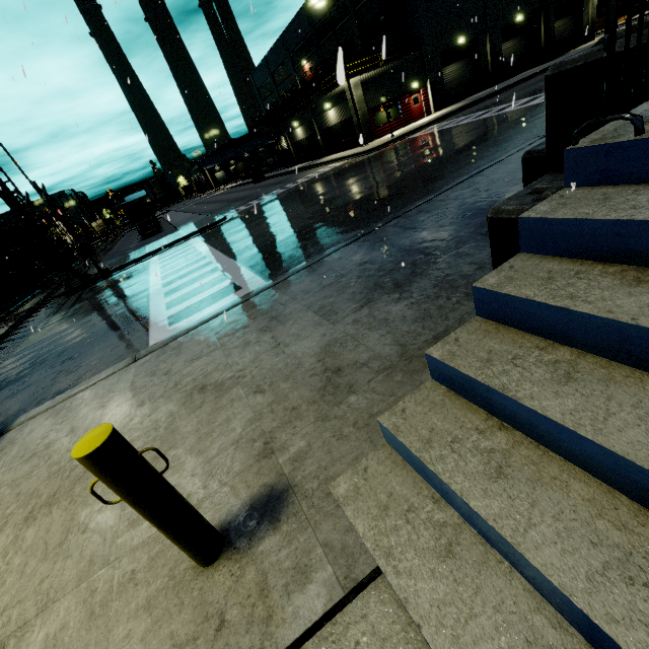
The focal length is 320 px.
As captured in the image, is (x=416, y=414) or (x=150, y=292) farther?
(x=150, y=292)

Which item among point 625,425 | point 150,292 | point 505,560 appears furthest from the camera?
point 150,292

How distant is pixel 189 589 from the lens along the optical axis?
2.08 m

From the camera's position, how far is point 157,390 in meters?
4.45

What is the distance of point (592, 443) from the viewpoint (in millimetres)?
1377

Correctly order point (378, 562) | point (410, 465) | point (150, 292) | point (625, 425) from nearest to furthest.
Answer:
point (625, 425), point (378, 562), point (410, 465), point (150, 292)

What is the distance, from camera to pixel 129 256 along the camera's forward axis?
21312mm

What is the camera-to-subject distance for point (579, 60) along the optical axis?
2.95m

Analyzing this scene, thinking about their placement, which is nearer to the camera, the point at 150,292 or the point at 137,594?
the point at 137,594

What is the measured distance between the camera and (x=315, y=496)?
230cm

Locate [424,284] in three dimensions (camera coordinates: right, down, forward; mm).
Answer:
(1313, -527, 4266)

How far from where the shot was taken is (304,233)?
1018 cm

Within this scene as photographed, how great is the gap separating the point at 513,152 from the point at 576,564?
372 inches

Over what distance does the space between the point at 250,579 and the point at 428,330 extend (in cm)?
260

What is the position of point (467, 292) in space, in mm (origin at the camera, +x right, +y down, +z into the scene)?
(1657, -369, 3748)

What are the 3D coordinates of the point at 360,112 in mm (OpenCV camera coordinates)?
(3027, -17861, 27281)

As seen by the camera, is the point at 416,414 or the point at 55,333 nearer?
the point at 416,414

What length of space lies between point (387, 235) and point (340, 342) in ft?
11.1

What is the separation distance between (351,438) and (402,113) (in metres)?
33.9

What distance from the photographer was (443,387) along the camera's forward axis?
7.25 ft

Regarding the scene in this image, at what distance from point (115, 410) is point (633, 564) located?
16.9 ft

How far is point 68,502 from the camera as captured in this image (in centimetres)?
319

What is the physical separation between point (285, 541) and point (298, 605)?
0.37m
